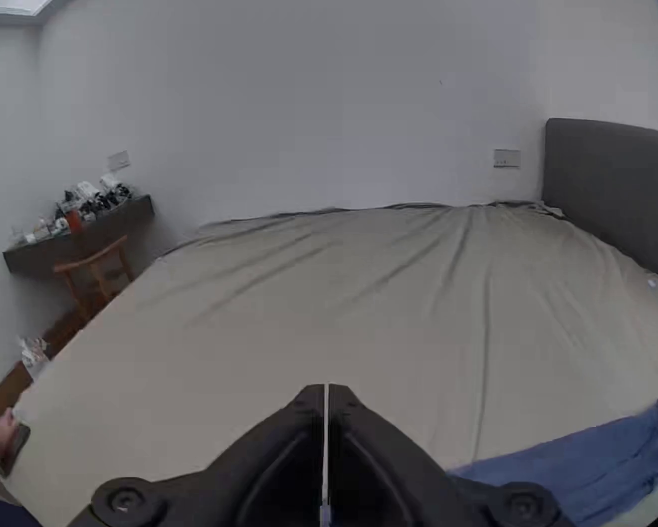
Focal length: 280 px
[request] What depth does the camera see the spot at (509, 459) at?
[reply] ~29.2 cm
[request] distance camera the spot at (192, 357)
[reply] ~56.6 cm
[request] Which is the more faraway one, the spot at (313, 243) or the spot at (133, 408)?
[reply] The spot at (313, 243)
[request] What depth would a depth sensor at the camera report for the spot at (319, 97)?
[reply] ~120.5 cm
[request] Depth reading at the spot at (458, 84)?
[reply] ~113.2 cm
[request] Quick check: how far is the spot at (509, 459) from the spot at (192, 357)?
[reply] ~63.3 cm
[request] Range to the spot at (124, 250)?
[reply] ~142.7 cm
